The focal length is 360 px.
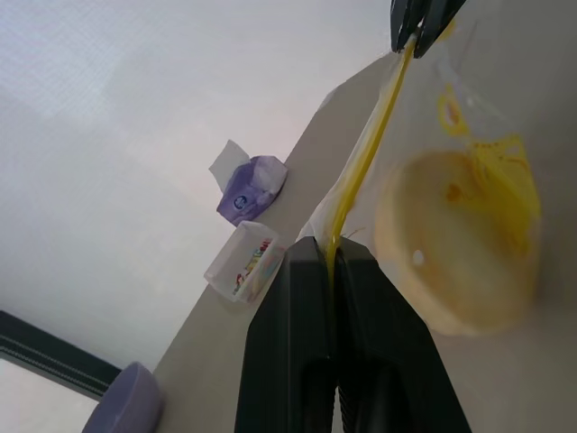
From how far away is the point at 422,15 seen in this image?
0.14 metres

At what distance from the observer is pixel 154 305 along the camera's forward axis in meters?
0.84

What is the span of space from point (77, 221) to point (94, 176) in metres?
0.10

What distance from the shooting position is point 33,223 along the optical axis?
74.2cm

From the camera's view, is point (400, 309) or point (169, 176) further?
point (169, 176)

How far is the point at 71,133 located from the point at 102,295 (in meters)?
0.36

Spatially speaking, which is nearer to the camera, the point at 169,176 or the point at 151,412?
the point at 151,412

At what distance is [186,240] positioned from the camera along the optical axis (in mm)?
868

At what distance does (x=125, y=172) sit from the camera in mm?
802

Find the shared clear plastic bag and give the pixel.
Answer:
(469, 207)

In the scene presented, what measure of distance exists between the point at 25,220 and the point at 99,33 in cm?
41.9

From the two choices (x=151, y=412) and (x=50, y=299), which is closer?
(x=151, y=412)

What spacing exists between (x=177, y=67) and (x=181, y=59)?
2.0 centimetres

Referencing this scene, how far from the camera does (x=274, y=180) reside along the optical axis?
65.4cm

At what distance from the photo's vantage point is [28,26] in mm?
685

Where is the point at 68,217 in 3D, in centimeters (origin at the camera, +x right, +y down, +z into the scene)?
(-47.4, -0.2, 76.5)

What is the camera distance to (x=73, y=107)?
0.75m

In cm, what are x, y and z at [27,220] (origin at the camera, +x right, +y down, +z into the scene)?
(-54.3, 0.3, 73.7)
